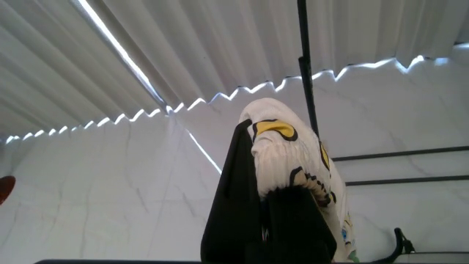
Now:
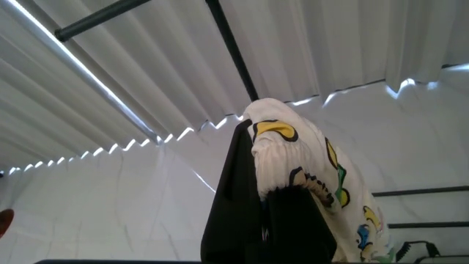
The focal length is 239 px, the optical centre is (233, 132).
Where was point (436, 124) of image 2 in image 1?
[443, 95]
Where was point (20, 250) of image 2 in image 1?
[25, 213]
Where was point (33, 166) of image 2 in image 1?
[32, 135]
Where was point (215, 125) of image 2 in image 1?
[227, 96]
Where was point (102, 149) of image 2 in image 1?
[108, 119]
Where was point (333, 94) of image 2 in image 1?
[346, 68]
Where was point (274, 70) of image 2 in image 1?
[292, 41]
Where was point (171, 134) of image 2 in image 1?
[181, 103]
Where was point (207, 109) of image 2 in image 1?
[223, 79]
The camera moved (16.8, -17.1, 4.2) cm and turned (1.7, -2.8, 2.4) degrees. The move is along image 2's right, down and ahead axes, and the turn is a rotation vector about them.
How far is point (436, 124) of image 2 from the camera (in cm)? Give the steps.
Same point in image 1: (443, 95)
Lens distortion: small
Corrected for the turn = (443, 95) rotated by (-1.7, 2.8, -2.4) degrees = (462, 91)
Disparity in y = 91 - 124 = -33 px
Pixels from centre = 91 - 132 = -41 px
Depth = (focal length · move down - pixels from centre · move ahead) / disparity = (239 · (-17.1) - (-41) · 4.2) / (-33) = (-4086.9 - (-172.2)) / (-33) = -3914.7 / (-33) = 118.6 cm
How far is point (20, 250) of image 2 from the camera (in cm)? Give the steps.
Same point in image 1: (25, 213)
Lens distortion: small
Corrected for the turn = (25, 213) rotated by (-1.7, 2.8, -2.4) degrees = (46, 226)
Disparity in x = 46 - 20 = 26 px
Pixels from centre = 46 - 233 = -187 px
Depth = (focal length · move right - pixels from centre · move ahead) / disparity = (239 · 16.8 - (-187) · 4.2) / 26 = (4015.2 - (-785.4)) / 26 = 4800.6 / 26 = 184.6 cm
